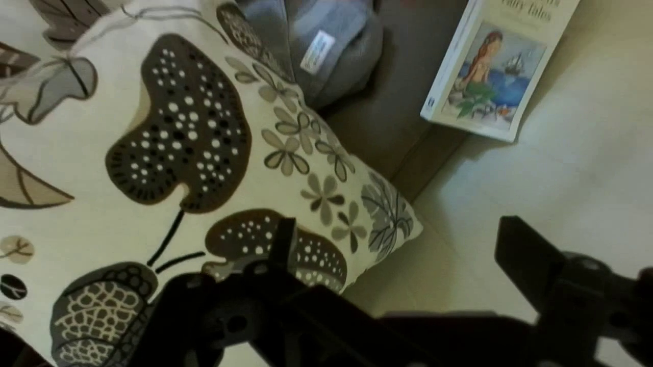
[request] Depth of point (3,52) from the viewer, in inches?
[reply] 15.5 inches
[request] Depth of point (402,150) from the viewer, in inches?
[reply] 20.7 inches
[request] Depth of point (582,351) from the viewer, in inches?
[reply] 2.9 inches
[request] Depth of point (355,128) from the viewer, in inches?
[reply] 21.1 inches
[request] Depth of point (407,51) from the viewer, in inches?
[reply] 20.8 inches
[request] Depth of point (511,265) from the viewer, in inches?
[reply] 5.9 inches
